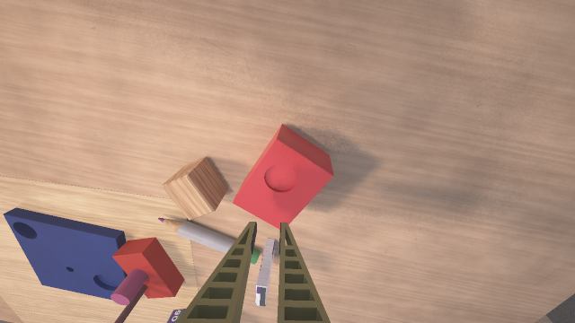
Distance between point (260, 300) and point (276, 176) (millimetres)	140
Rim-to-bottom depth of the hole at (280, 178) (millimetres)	3
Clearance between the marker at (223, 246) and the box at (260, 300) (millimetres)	7
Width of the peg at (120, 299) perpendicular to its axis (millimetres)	23
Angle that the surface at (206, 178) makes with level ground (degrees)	90
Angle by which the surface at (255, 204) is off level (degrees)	0
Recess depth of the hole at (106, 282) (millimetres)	6
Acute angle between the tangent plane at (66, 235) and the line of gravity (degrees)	90
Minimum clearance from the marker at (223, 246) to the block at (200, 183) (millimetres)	43
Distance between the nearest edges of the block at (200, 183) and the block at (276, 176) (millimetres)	22
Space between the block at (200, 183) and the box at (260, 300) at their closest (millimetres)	83
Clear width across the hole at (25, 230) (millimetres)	30
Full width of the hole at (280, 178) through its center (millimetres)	28
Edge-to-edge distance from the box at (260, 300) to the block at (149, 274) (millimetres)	141
